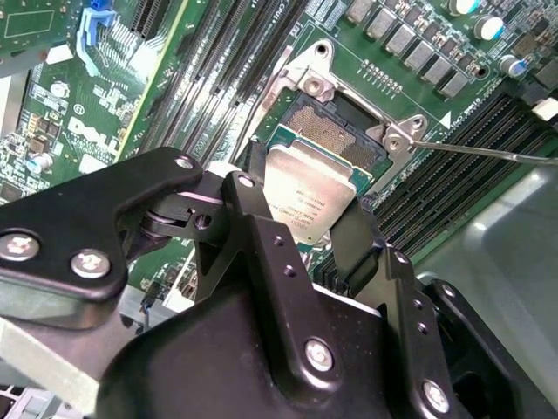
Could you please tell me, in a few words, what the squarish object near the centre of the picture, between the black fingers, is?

A computer processor (CPU)

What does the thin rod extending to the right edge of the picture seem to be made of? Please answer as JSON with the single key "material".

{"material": "metal"}

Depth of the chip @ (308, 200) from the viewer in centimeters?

Around 14.3 cm.

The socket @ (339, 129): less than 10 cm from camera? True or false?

False.

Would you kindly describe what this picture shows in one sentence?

A black gripper holds a processor next to an open socket on a green computer motherboard, with rows of black slots on either side.

